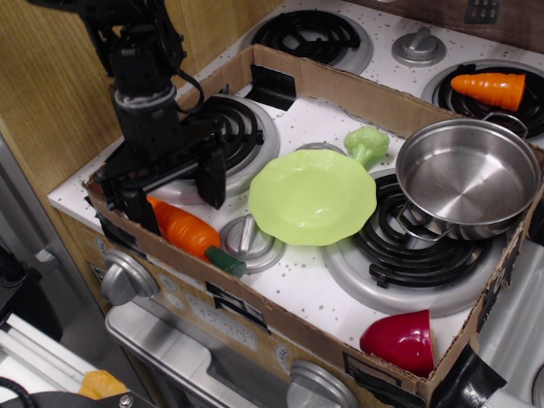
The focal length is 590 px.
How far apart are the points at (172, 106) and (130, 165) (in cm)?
5.0
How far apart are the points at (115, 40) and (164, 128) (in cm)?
6.7
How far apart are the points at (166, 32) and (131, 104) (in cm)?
5.2
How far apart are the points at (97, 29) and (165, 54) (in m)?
0.044
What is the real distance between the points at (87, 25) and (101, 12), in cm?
2.6
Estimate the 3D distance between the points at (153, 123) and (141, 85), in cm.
2.9
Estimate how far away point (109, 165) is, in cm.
40.8
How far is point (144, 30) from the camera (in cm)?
39.5
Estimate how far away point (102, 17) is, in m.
0.349
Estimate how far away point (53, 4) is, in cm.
32.4
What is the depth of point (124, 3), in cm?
32.7
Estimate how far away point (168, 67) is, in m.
0.386
